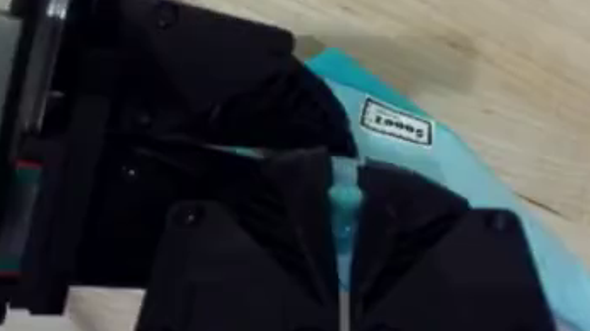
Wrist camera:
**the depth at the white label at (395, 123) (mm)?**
235 mm or so.

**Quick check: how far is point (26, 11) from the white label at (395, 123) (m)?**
roughly 0.133 m

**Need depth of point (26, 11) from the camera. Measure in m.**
It's 0.155 m away.

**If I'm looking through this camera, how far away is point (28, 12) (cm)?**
Close to 15.5 cm.

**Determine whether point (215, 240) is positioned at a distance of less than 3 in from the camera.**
Nope.

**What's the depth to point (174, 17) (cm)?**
The camera is 17.5 cm from point (174, 17).

